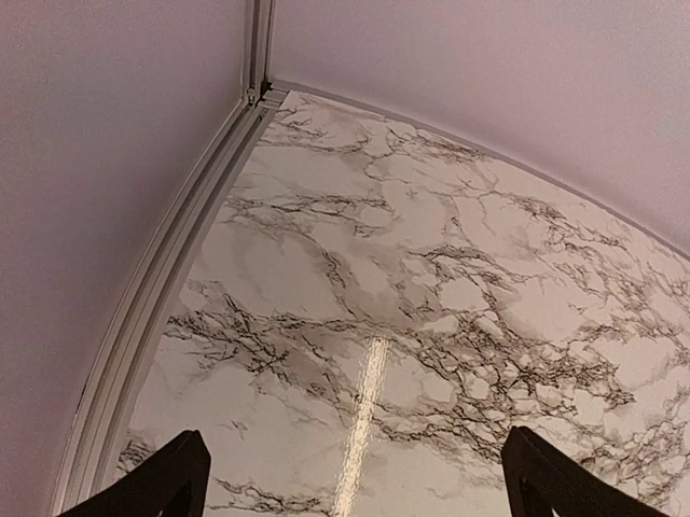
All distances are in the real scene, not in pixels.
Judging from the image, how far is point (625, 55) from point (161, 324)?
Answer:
The actual distance between point (625, 55) and point (161, 324) is close to 0.614 meters.
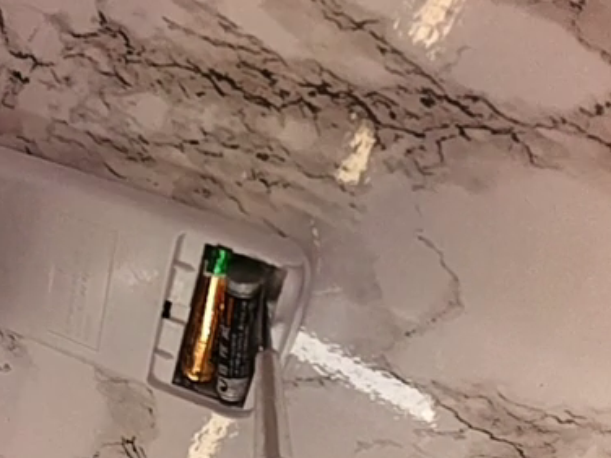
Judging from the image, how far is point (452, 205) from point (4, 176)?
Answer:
The actual distance between point (452, 205) and point (4, 176) is close to 0.122 meters.
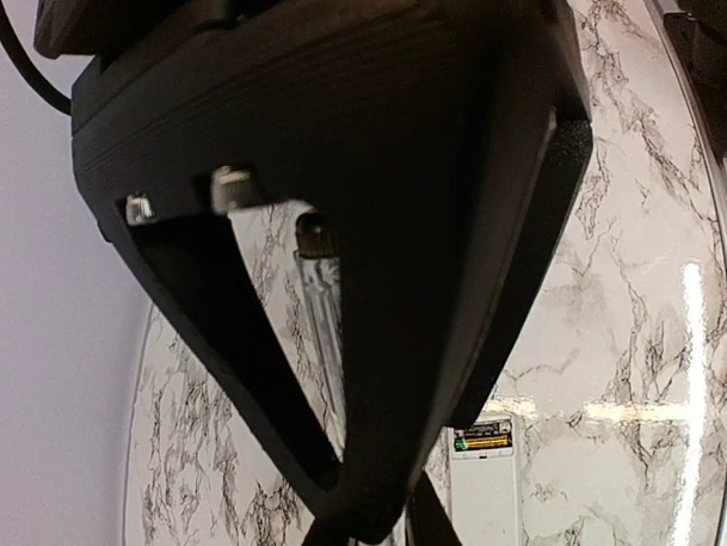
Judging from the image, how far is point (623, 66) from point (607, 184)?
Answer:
The actual distance between point (623, 66) and point (607, 184) is close to 0.152 meters.
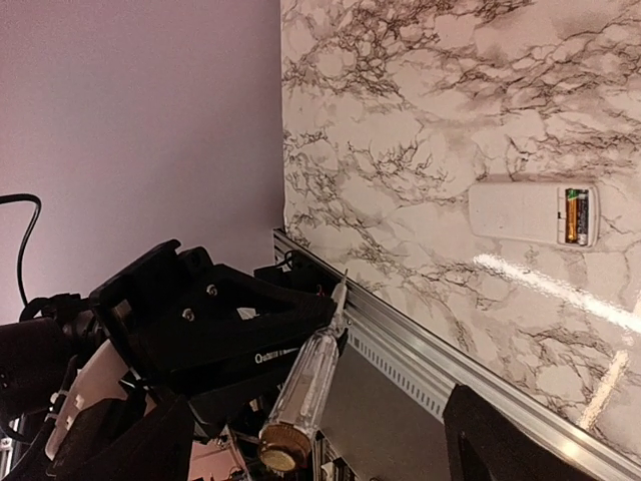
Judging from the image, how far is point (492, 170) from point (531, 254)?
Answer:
The actual distance between point (492, 170) and point (531, 254) is close to 0.090 meters.
